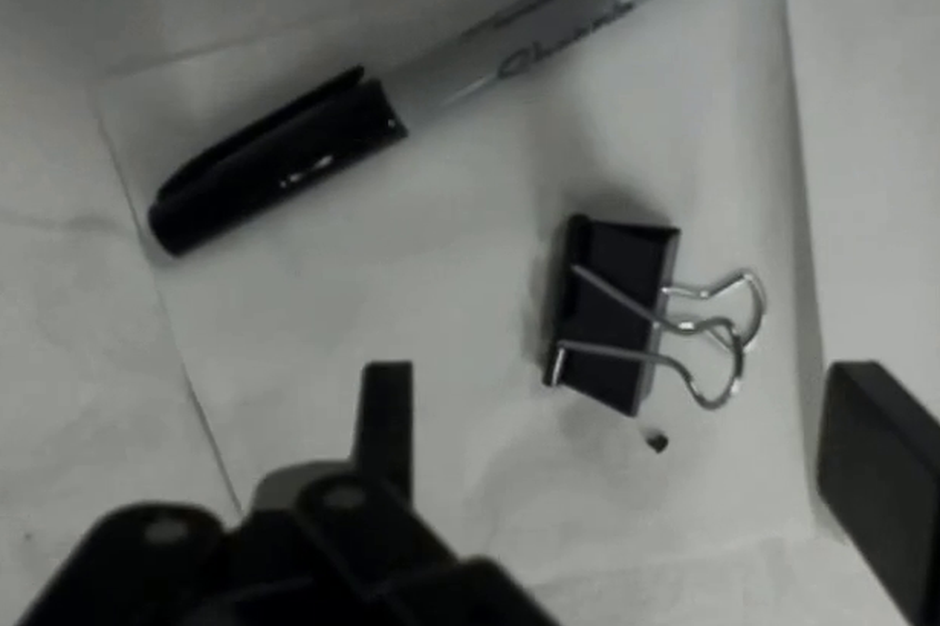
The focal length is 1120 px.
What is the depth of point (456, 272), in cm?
21.2
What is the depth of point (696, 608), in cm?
23.6
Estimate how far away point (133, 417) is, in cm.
22.6
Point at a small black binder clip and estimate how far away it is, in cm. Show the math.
Location: (613, 284)
Edges: (555, 300), (750, 343)
Size in the image = √((750 - 555)² + (343 - 300)²) = 200 px
True size ≈ 3.9 cm
Depth = focal length · true size / size in the image = 1120 · 3.9 / 200 = 21.8 cm
